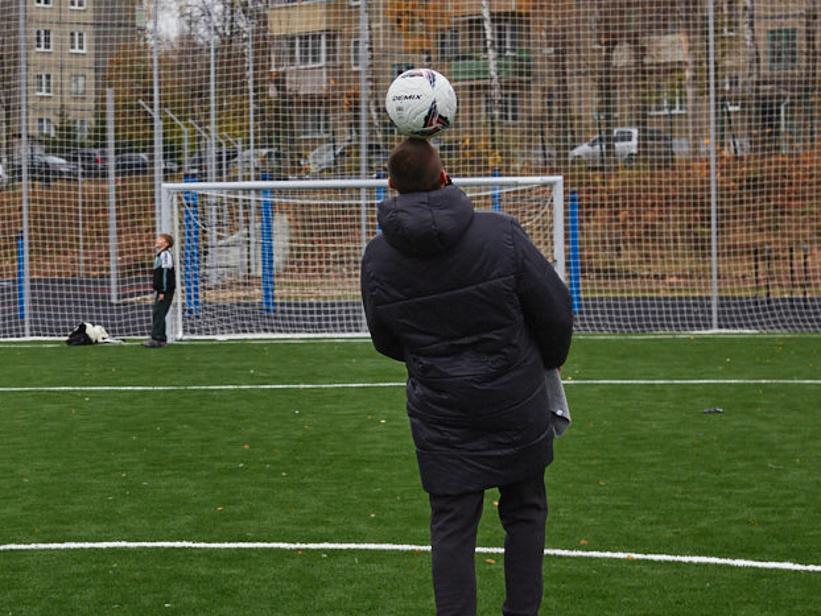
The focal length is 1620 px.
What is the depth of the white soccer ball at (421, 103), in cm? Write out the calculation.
Endpoints: (385, 103), (457, 103)
True size: about 23.0 cm
Apparent size = 457 - 385 = 72 px
Depth = focal length * true size / apparent size = 1620 * 23.0 / 72 = 517.5 cm
